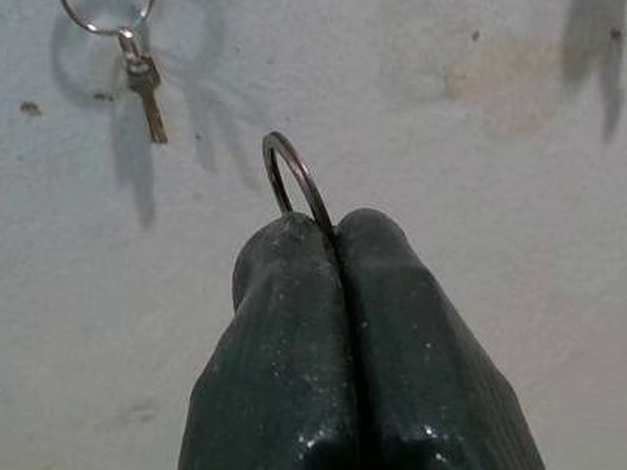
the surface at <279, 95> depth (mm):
287
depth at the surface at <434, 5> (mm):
278
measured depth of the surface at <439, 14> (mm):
280
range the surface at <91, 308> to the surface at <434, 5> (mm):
227
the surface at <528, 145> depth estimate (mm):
312
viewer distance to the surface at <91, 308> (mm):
326
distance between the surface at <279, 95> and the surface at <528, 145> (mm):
125
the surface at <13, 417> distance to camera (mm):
351
